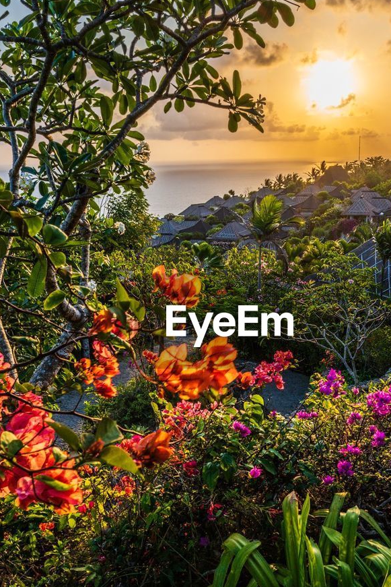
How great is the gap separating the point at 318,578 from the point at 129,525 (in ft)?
3.58

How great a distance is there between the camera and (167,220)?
32066 millimetres

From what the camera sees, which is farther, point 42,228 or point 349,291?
point 349,291

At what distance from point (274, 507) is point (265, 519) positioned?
0.25 feet

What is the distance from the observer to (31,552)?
2.42 meters

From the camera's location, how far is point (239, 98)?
1.96 meters

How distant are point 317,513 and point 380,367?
294 inches

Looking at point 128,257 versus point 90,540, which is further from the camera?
point 128,257

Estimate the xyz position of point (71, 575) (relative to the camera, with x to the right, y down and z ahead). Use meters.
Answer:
(-0.64, 1.46, 2.33)

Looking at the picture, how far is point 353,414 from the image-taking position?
103 inches

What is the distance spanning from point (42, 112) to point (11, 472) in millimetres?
1985

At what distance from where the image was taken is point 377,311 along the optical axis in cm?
890

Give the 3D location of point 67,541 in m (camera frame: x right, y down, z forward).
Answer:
(-0.69, 1.35, 2.45)

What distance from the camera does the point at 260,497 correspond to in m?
2.36

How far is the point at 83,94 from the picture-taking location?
2.58 m

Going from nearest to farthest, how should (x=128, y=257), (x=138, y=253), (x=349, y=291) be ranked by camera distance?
(x=349, y=291) → (x=128, y=257) → (x=138, y=253)

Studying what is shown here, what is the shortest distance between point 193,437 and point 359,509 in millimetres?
908

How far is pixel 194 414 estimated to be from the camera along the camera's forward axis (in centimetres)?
271

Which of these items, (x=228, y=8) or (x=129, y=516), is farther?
(x=129, y=516)

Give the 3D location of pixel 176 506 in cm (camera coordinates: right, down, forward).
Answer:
(-10, 112, 234)

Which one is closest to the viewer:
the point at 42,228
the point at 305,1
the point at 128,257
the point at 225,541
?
the point at 42,228

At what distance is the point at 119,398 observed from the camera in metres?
7.59

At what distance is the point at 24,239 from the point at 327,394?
2.68 m
